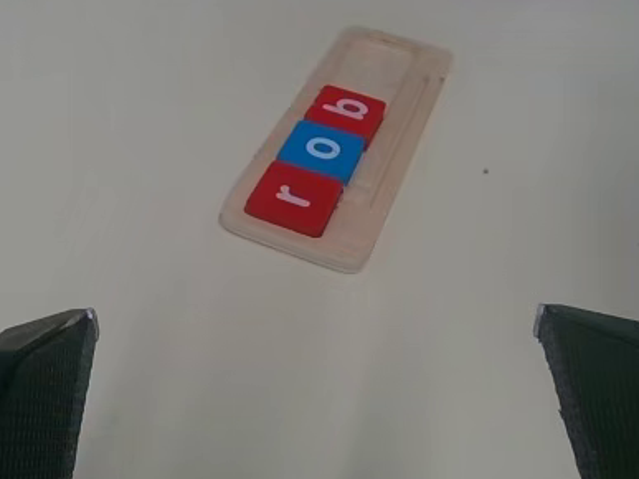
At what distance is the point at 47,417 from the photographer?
0.079m

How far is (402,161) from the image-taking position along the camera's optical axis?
303mm

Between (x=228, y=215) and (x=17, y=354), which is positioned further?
(x=228, y=215)

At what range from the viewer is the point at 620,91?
0.377 meters

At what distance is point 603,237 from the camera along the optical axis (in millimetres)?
289

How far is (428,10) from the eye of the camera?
0.418 metres

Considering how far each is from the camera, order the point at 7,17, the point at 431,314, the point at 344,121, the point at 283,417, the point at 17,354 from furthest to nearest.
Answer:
the point at 7,17 → the point at 344,121 → the point at 431,314 → the point at 283,417 → the point at 17,354

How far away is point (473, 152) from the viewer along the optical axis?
320 mm

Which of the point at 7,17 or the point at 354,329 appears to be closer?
the point at 354,329

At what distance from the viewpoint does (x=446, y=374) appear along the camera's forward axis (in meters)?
0.228

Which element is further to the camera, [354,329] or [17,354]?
[354,329]

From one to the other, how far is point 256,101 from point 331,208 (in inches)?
3.66

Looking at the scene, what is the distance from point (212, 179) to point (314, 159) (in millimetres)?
46

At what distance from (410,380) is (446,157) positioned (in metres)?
0.128

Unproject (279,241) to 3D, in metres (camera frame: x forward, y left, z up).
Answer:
(0.259, 0.016, -0.001)

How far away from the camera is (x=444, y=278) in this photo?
0.260 metres

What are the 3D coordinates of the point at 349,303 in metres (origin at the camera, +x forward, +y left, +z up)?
(0.245, -0.011, -0.024)

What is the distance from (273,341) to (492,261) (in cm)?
9.9

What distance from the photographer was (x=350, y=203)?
0.277m

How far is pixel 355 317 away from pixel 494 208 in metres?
0.092

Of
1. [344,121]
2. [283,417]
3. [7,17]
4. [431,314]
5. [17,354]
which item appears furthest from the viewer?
[7,17]

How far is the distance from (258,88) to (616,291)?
0.636 ft

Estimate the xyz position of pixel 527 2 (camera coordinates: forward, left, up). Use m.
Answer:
(0.442, -0.135, 0.155)
